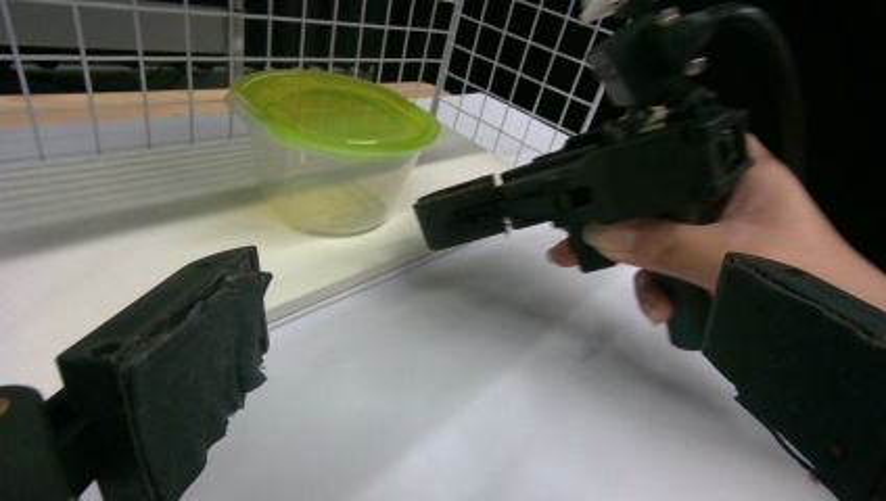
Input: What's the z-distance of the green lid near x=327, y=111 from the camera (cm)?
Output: 25.6 cm
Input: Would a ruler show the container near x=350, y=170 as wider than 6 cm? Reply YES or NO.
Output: YES
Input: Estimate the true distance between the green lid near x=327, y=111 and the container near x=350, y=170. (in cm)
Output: 5.9 cm
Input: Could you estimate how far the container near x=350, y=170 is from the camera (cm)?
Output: 21.9 cm
